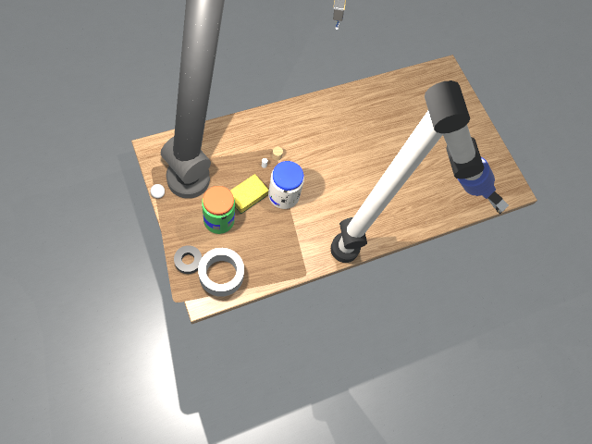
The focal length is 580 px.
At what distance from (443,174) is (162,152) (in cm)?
78.7

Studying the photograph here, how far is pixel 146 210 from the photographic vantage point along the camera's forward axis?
2.335 metres

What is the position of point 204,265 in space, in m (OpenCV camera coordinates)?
(-0.224, 0.106, 1.420)

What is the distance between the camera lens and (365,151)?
65.07 inches

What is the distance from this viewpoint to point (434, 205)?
160.9 cm

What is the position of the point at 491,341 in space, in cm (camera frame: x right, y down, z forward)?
(77.4, 47.4, 228.2)

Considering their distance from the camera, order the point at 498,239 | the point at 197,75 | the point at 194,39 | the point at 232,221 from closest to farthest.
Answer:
the point at 194,39 → the point at 197,75 → the point at 232,221 → the point at 498,239

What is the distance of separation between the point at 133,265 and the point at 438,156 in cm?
124.3

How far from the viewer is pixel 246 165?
159.3 cm

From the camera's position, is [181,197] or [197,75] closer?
[197,75]

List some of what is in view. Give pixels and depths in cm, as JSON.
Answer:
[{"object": "sponge", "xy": [249, 193], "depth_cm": 152.2}, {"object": "jar", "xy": [218, 209], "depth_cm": 138.9}]

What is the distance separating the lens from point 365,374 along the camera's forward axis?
2.178 meters

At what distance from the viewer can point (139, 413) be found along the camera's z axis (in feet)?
6.683

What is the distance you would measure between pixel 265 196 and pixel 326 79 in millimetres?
1293

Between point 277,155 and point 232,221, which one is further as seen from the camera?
point 277,155

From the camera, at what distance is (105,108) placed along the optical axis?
249.5cm

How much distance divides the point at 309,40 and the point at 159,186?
1539 millimetres

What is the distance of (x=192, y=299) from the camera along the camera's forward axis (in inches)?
56.39
